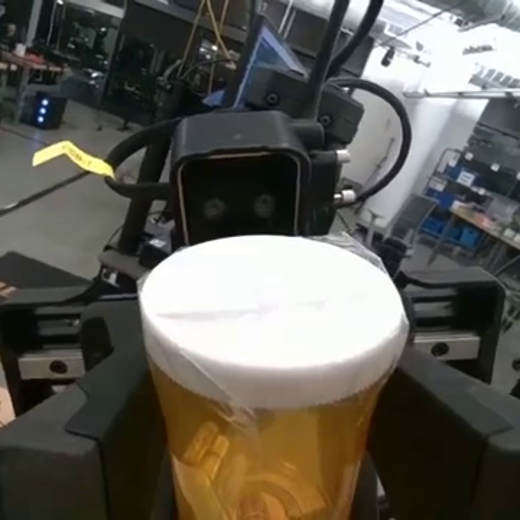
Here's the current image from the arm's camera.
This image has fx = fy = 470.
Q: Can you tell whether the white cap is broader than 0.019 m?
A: Yep.
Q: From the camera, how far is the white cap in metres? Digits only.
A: 0.074
